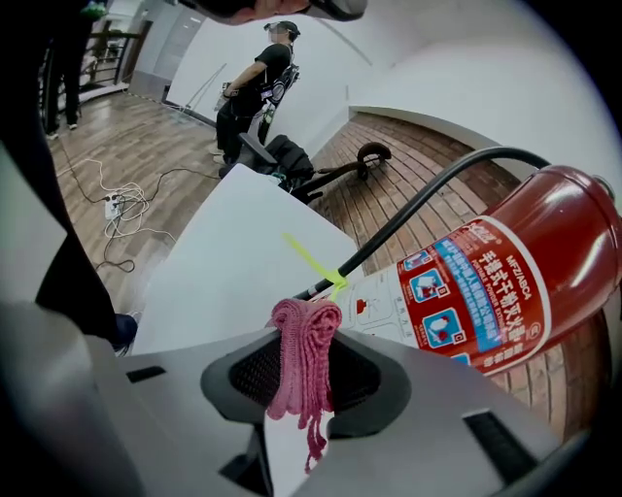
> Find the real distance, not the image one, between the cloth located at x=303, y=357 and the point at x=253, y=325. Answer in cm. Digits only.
17.3
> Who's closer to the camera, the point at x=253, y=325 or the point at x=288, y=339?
point at x=288, y=339
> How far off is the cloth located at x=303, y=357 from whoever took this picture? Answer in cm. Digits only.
8.1
